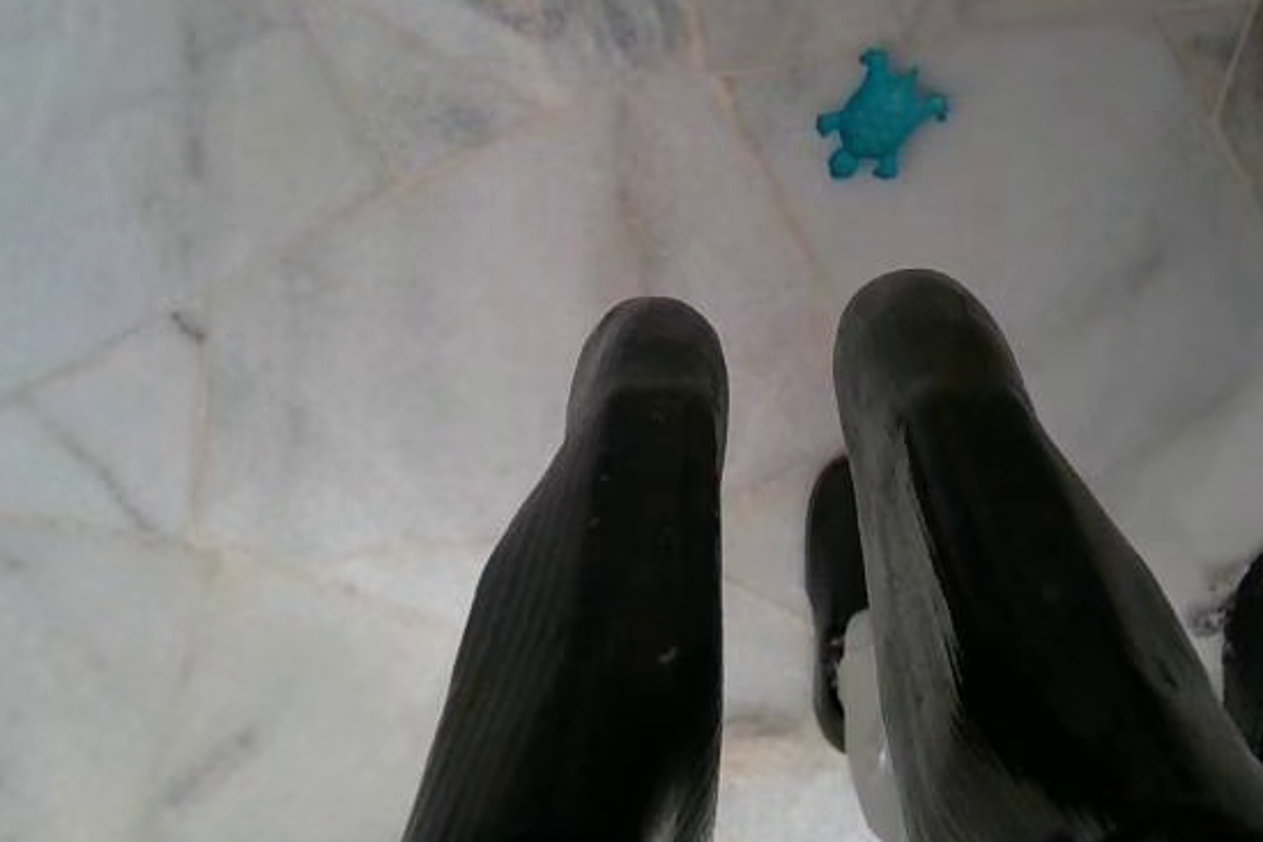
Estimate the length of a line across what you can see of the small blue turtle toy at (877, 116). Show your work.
Real size ≈ 9.3 cm
Endpoints: (831, 170), (917, 72)
Size in the image = sqrt((917 - 831)^2 + (170 - 72)^2) = 130 px
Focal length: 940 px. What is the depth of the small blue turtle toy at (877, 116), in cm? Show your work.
Depth = focal length * real size / size in the image = 940 * 9.3 / 130 = 67.2 cm
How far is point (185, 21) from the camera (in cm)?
72.3
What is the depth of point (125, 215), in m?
0.717
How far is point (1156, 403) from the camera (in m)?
0.643
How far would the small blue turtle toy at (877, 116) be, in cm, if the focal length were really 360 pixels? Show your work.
Depth = focal length * real size / size in the image = 360 * 9.3 / 130 = 25.8 cm
